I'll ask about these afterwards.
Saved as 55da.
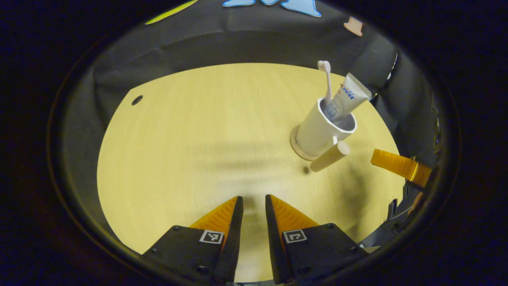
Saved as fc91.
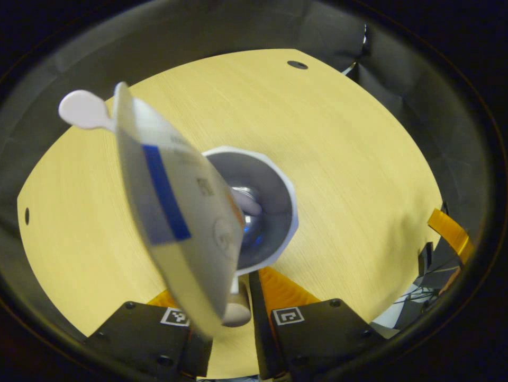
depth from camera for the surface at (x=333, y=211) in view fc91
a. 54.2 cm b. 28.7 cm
b
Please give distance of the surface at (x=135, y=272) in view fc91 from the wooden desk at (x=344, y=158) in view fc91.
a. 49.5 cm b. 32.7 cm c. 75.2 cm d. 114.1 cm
a
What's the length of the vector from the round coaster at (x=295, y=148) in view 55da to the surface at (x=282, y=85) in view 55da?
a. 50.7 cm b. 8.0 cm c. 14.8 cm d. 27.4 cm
d
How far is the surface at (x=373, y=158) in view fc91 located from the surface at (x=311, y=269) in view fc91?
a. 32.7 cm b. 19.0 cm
a
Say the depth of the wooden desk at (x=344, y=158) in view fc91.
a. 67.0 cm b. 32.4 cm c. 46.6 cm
b
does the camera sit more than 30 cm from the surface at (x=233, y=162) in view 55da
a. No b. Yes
a
